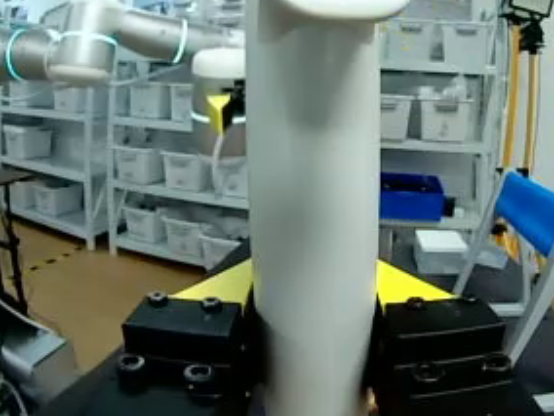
| the surface at (332, 176) depth estimate | 7.4 centimetres |
| the surface at (330, 299) depth from viewpoint | 7.8 centimetres |
| depth of the surface at (297, 143) | 7.3 centimetres |
